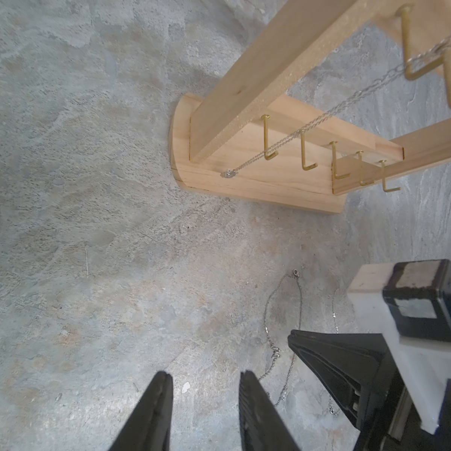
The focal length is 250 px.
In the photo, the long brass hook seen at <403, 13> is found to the right of the gripper.
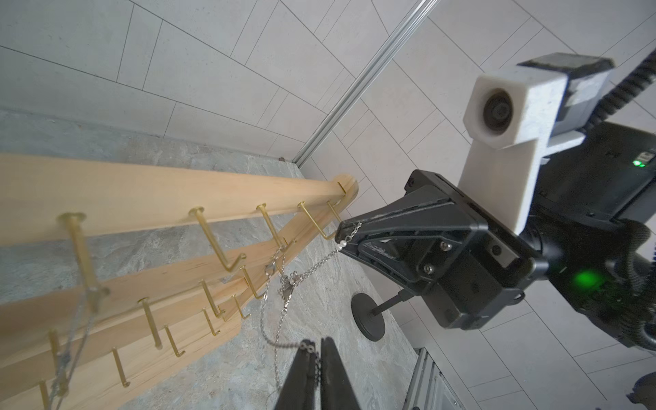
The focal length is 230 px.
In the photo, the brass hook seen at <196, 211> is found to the left of the gripper.
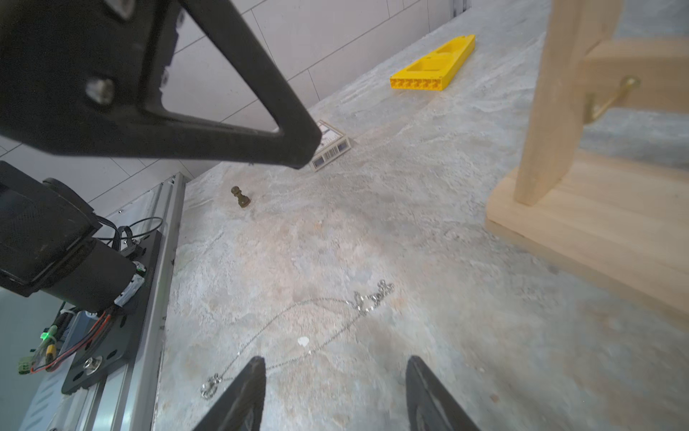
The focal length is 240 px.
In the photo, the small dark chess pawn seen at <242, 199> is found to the left of the gripper.
